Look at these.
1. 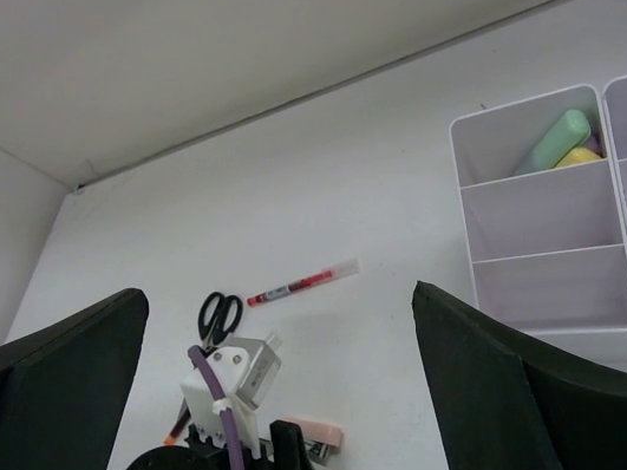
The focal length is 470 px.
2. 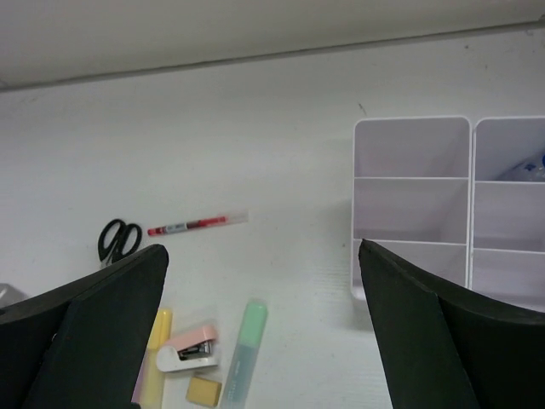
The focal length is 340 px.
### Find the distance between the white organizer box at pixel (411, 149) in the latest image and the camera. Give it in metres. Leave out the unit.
0.314

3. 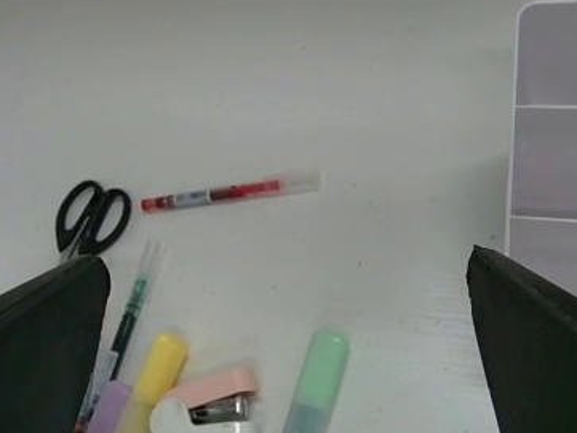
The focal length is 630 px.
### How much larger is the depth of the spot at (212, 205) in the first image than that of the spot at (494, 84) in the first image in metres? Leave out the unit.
0.157

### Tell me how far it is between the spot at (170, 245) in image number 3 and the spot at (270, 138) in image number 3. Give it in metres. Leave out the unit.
0.110

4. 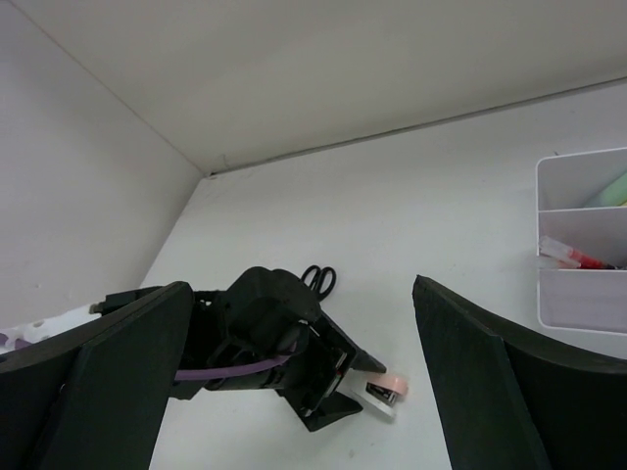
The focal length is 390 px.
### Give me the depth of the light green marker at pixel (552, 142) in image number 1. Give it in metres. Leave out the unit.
0.332

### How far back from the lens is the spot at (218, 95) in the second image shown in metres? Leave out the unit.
0.547

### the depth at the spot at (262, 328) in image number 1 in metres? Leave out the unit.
0.520

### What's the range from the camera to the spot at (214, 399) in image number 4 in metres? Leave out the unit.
0.583

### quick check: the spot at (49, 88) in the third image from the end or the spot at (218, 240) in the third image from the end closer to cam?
spot at (218, 240) in the third image from the end

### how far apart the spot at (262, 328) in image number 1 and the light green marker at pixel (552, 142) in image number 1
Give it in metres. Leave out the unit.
0.338

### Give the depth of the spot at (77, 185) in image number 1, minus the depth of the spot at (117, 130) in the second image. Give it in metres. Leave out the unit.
0.418

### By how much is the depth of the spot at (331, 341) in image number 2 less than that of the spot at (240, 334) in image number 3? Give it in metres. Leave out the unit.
0.076

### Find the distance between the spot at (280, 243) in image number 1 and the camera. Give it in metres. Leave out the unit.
0.569

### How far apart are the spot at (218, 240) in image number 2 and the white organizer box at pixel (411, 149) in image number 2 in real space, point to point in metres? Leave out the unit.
0.250

